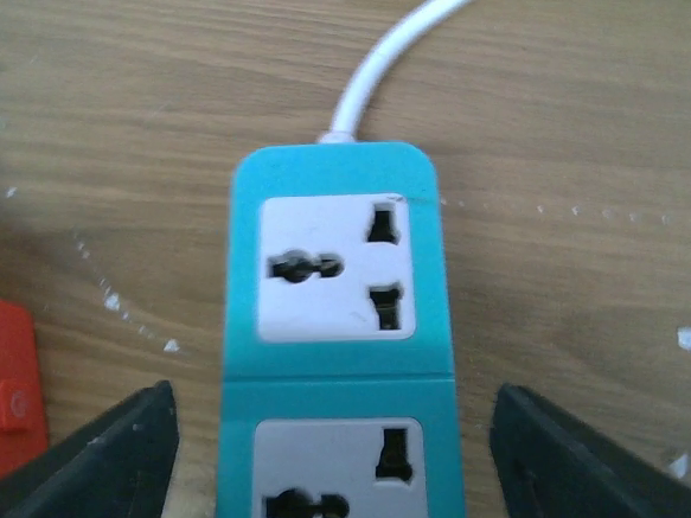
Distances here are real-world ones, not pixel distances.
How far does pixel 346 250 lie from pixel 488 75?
9.0cm

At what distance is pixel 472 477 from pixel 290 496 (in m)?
0.051

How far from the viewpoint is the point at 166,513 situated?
11.8 centimetres

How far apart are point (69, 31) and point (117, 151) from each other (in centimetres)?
5.9

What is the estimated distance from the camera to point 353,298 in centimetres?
10.2

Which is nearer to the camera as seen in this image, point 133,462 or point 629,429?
point 133,462

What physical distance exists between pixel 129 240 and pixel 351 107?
8.0 centimetres

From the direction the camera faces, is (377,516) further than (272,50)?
No

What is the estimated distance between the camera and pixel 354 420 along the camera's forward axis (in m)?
0.094

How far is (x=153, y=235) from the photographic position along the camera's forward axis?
0.142 meters

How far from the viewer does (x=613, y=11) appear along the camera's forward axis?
0.159 metres

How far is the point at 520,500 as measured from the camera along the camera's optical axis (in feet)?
0.273

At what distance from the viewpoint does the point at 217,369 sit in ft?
0.422

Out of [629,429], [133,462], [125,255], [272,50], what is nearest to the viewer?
[133,462]

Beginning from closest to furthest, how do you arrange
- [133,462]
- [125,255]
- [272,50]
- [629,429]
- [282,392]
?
[133,462] → [282,392] → [629,429] → [125,255] → [272,50]

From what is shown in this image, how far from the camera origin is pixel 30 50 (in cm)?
16.6

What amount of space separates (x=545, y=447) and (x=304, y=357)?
0.048 m

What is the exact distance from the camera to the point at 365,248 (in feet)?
0.344

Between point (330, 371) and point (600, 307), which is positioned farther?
point (600, 307)

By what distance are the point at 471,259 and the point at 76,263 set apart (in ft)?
0.391

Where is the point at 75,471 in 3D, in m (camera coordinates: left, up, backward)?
(0.037, -0.029, -0.062)

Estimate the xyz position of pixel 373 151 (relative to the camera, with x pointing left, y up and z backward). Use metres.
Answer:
(-0.007, 0.026, -0.112)

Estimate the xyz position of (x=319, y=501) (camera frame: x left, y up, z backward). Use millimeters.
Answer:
(5, -48, -91)
